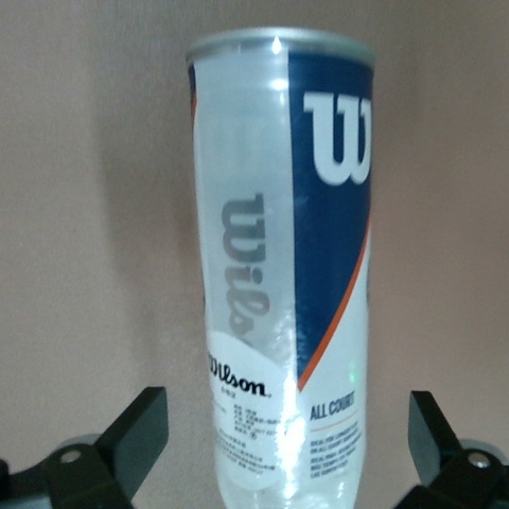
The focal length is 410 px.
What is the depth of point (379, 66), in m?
0.214
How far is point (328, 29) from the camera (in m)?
0.205
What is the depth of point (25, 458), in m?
0.215
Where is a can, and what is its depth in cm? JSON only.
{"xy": [282, 95], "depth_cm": 13.6}
